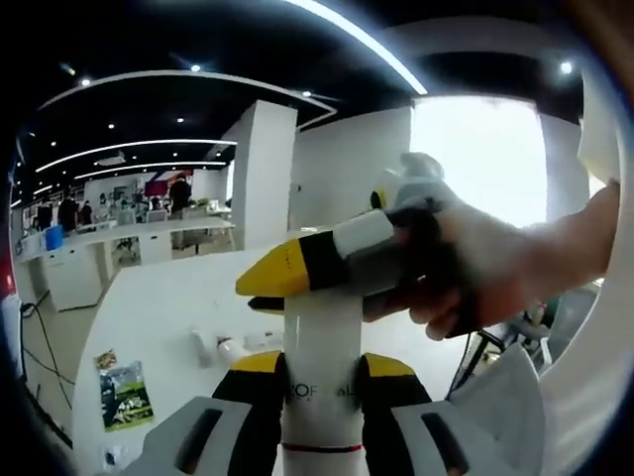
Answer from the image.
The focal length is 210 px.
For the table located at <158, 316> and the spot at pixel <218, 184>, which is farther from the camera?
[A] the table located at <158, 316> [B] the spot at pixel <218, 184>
B

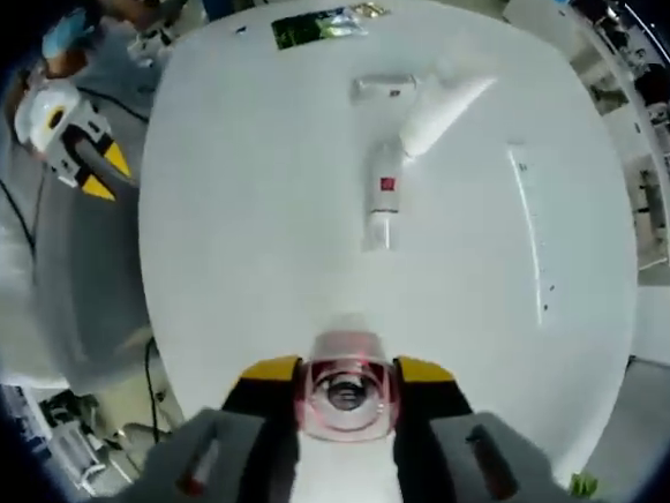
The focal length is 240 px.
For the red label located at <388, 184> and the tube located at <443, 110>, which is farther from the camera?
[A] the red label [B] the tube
A

